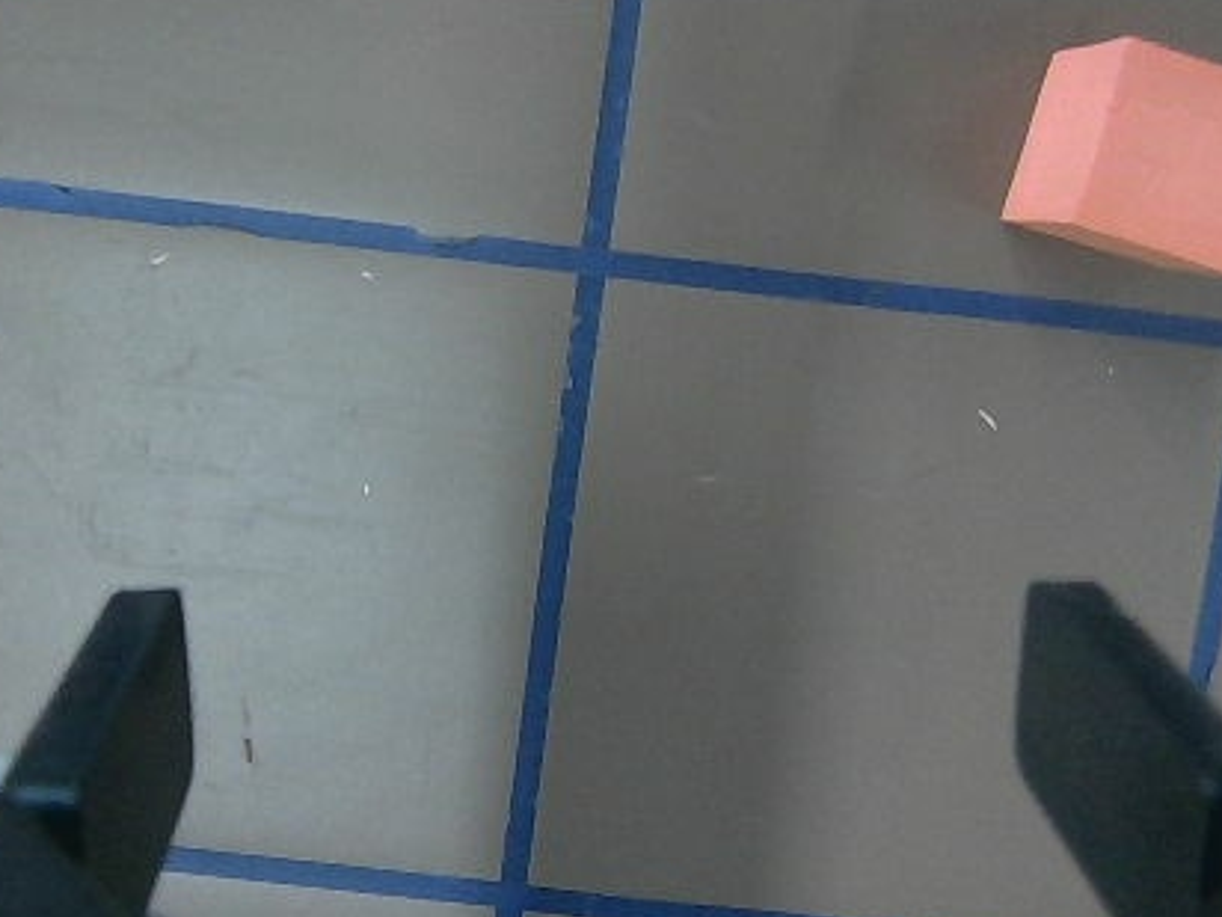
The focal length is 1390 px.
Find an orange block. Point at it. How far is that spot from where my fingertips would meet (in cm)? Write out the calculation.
Where the fingertips would meet: at (601, 620), depth ≈ 15.9 cm
Orange block: at (1152, 155), depth ≈ 43.0 cm
Forward = object depth - fingertip depth = 43.0 - 15.9 = 27.1 cm
Right of the fingertips ≈ 19.0 cm
Down from the fingertips ≈ -7.8 cm
Distance = sqrt(forward^2 + right^2 + down^2) = sqrt(27.1^2 + 19.0^2 + (-7.8)^2) = 34.0 cm
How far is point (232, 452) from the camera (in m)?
0.50
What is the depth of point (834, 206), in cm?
49.2
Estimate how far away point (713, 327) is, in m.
0.49
